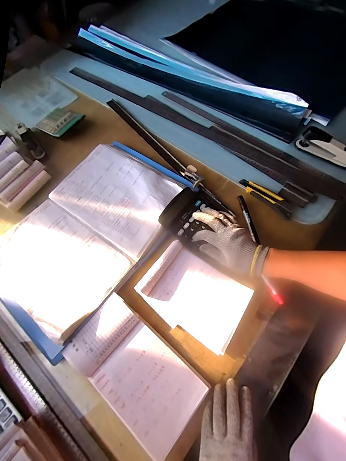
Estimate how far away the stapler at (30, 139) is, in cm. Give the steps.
Opposite edges: (18, 123), (42, 159)
Actual size ≈ 13.1 cm
Size in pixels = √((42 - 18)² + (159 - 123)²) = 43 px
Focal length ≈ 220 px
Distance = focal length × actual size / size in pixels = 220 × 13.1 / 43 = 67.0 cm
